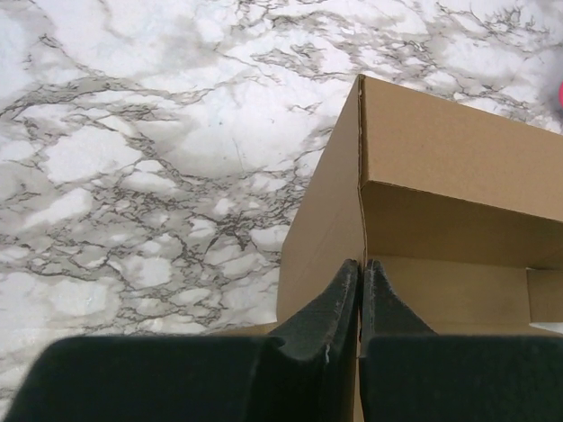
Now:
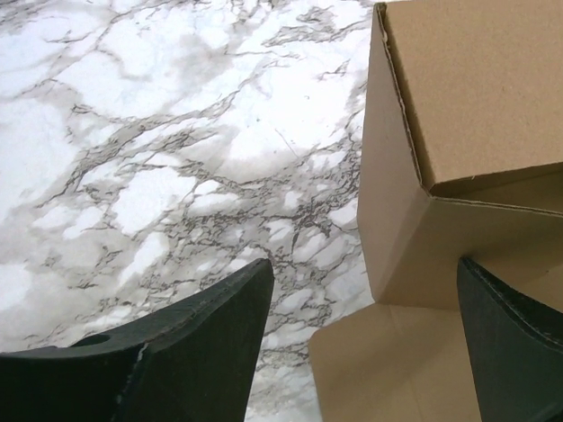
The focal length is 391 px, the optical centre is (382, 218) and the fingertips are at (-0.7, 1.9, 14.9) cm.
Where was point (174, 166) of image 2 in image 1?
[125, 134]
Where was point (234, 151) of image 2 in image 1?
[187, 143]
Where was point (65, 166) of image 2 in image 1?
[11, 90]
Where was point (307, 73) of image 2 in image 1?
[280, 99]
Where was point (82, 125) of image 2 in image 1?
[45, 58]
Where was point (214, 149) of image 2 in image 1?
[169, 134]
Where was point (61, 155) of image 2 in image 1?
[11, 78]
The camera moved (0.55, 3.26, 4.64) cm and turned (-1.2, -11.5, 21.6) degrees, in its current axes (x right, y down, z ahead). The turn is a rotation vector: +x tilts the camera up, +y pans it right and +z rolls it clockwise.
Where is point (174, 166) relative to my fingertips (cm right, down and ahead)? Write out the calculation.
In image 1: (125, 134)
Lens distortion: small
Corrected for the turn = (125, 134) rotated by (1.2, 11.5, -21.6) degrees = (211, 212)
Disparity in y = 212 − 166 = 46 px
Pixels from centre = 212 − 218 = -6 px
Depth = (focal length × move down − pixels from centre × move ahead) ÷ disparity = (391 × 3.26 − (-6) × 4.64) ÷ 46 = (1274.66 − (-27.84)) ÷ 46 = 1302.5 ÷ 46 = 28.3 cm
Right of the camera = (x − centre x) × depth ÷ focal length = (174 − 382) × 28.3 ÷ 391 = -15.1 cm
Down from the camera = (y − centre y) × depth ÷ focal length = (166 − 218) × 28.3 ÷ 391 = -3.8 cm
From the fingertips = (right, down, depth) − fingertips = (-15.1, -3.8, 28.3) − (-0.7, 1.9, 14.9) = (-14.4, -5.7, 13.4) cm
Would the fingertips close on that exact spot? no
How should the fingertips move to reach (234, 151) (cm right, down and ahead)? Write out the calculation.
In image 1: (187, 143)
Lens distortion: small
Corrected for the turn = (187, 143) rotated by (1.2, 11.5, -21.6) degrees = (261, 198)
Disparity in y = 198 − 151 = 47 px
Pixels from centre = 198 − 218 = -20 px
Depth = (focal length × move down − pixels from centre × move ahead) ÷ disparity = (391 × 3.26 − (-20) × 4.64) ÷ 47 = (1274.66 − (-92.8)) ÷ 47 = 1367.46 ÷ 47 = 29.1 cm
Right of the camera = (x − centre x) × depth ÷ focal length = (234 − 382) × 29.1 ÷ 391 = -11.0 cm
Down from the camera = (y − centre y) × depth ÷ focal length = (151 − 218) × 29.1 ÷ 391 = -5.0 cm
From the fingertips = (right, down, depth) − fingertips = (-11.0, -5.0, 29.1) − (-0.7, 1.9, 14.9) = (-10.3, -6.9, 14.2) cm
Would the fingertips close on that exact spot? no
